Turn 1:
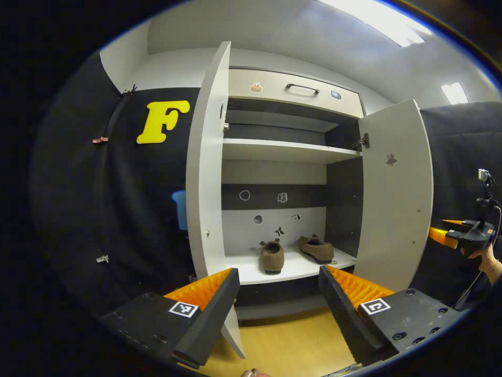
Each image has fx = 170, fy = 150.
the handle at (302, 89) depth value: 0.472 meters
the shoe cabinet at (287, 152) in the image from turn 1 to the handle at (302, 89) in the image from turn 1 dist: 0.272 meters
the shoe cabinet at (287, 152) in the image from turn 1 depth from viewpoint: 0.549 meters
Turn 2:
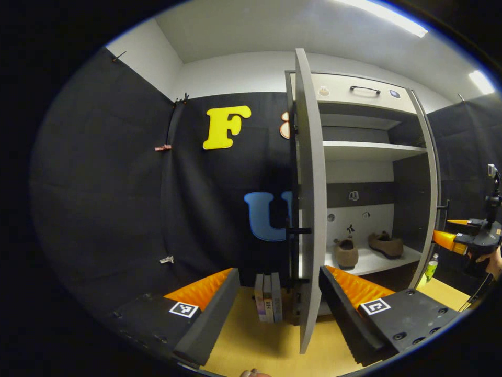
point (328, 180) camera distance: 0.673 meters
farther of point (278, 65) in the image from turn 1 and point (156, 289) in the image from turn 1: point (278, 65) in the image from turn 1
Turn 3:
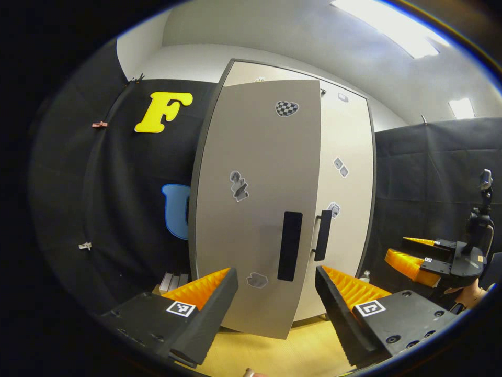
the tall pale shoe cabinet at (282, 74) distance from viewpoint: 0.439 meters
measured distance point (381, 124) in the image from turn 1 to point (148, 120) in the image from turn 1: 1.167 meters
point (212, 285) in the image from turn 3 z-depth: 0.109 meters
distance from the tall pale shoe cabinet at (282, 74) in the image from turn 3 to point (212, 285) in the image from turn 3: 0.638 meters
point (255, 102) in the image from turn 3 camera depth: 0.339 meters
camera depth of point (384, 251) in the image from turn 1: 0.354 meters
